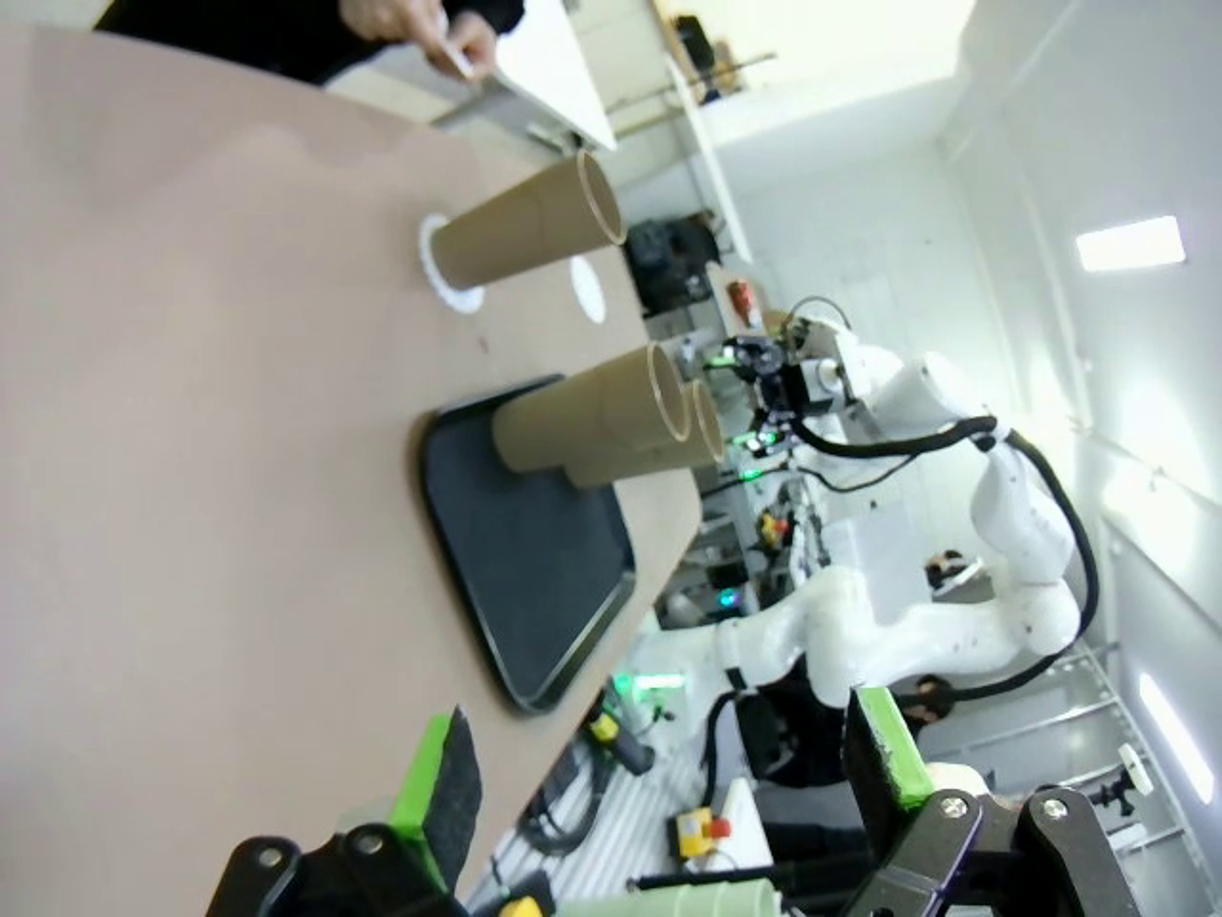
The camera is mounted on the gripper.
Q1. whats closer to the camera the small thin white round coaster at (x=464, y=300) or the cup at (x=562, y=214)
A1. the cup

